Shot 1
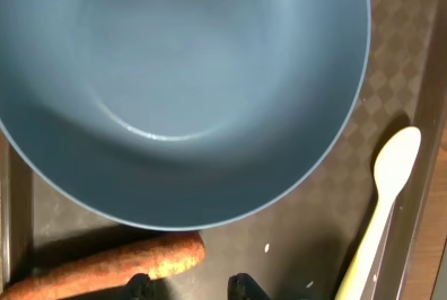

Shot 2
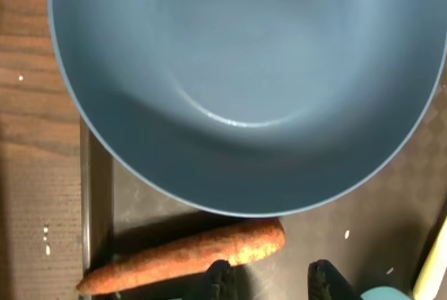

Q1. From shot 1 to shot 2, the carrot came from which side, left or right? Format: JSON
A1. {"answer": "left"}

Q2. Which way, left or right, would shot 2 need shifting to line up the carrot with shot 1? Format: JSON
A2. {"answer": "left"}

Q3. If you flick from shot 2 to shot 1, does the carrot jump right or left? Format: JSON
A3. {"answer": "left"}

